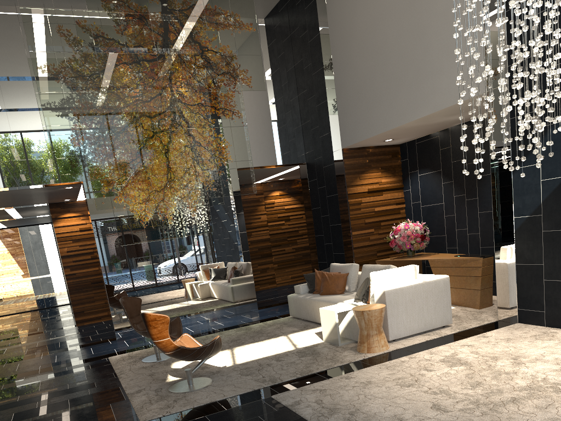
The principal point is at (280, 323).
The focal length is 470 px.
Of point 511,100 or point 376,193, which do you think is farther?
point 376,193

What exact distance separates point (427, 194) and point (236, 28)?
433 centimetres

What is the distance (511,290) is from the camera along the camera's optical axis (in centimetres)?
588

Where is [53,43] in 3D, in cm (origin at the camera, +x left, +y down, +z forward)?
(327, -404, 681)

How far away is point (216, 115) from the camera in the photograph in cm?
792

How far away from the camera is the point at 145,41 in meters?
7.33

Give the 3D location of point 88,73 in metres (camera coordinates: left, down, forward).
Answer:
(2.86, -3.74, 7.05)

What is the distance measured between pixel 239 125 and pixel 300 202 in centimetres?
503

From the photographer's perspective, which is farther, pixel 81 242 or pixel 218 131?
pixel 81 242

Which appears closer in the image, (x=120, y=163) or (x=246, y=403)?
(x=246, y=403)

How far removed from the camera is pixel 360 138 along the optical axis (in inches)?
314

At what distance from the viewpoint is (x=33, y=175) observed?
7.71 m

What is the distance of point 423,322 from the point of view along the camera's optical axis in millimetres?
5961

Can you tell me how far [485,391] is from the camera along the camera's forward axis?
395 cm

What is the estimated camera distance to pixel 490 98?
382cm

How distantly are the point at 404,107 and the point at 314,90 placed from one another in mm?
2641

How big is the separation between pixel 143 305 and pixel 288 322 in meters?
2.79

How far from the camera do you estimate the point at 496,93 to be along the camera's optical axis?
5.51 metres

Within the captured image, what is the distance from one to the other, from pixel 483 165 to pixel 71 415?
683 cm

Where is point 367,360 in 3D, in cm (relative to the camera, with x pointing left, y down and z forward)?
(-97, 41, 528)

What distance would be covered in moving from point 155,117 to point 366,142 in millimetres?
3538

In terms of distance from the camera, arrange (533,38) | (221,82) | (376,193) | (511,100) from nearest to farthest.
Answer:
(533,38) < (511,100) < (221,82) < (376,193)

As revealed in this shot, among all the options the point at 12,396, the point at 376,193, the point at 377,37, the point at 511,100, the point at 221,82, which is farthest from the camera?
the point at 376,193
